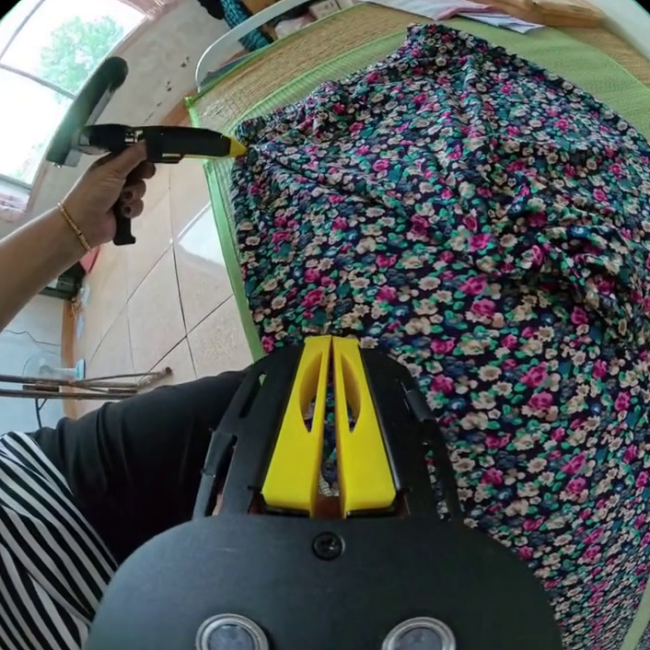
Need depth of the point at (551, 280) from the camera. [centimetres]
18.8 cm
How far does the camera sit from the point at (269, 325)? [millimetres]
302 mm
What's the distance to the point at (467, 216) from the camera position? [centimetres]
22.7 cm
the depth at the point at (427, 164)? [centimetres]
25.2 cm
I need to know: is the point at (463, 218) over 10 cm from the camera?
yes
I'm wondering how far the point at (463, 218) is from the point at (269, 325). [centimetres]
24.3 cm
